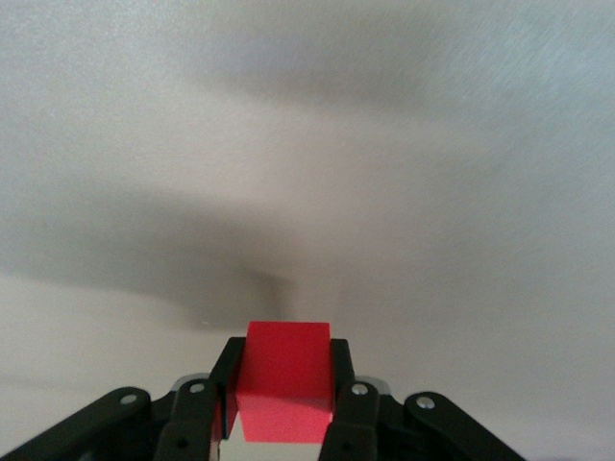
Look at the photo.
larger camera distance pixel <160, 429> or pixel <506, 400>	Pixel <506, 400>.
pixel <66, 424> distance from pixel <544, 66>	19 centimetres.
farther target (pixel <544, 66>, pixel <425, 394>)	Pixel <544, 66>.
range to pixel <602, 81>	14 centimetres.
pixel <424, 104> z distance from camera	14 centimetres.
